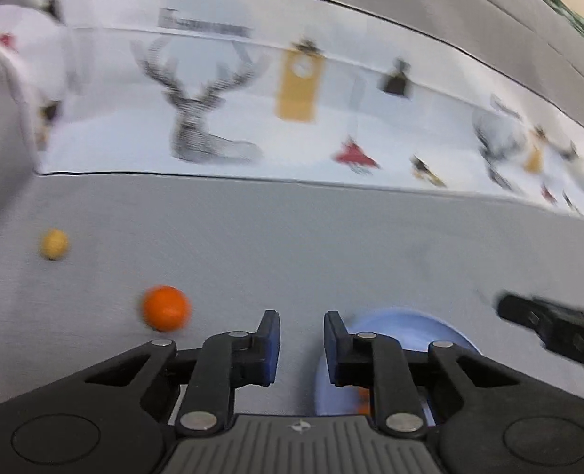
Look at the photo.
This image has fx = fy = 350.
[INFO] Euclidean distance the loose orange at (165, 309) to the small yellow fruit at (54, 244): 13.0 cm
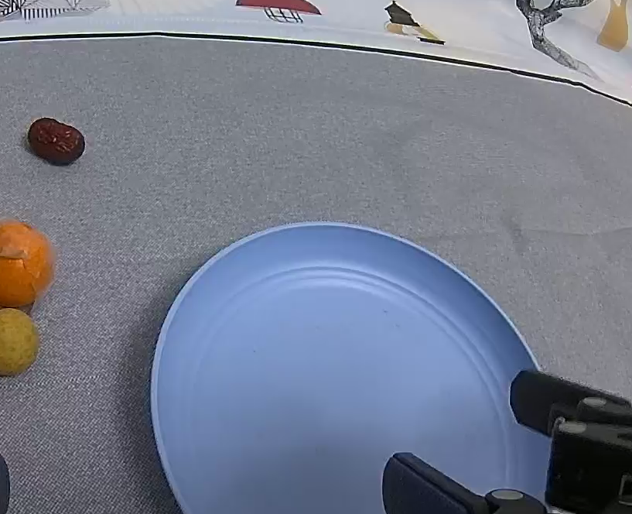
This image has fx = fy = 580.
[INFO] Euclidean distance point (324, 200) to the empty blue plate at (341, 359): 10.8 cm
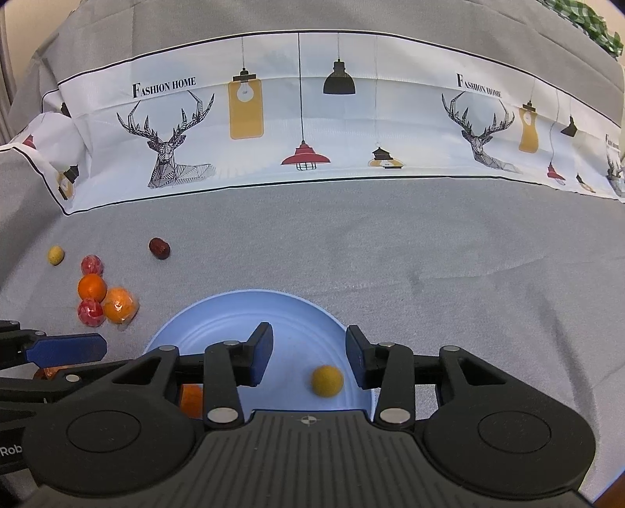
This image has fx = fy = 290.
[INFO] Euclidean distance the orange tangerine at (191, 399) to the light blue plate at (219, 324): 8.6 cm
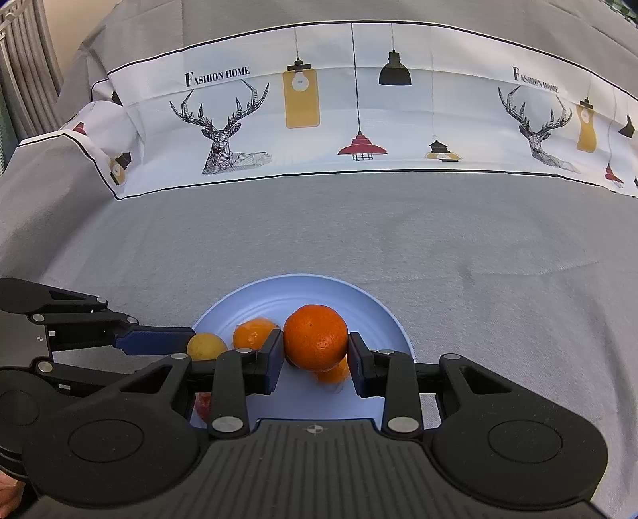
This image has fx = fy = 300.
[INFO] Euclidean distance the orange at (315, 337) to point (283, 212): 26.8 cm
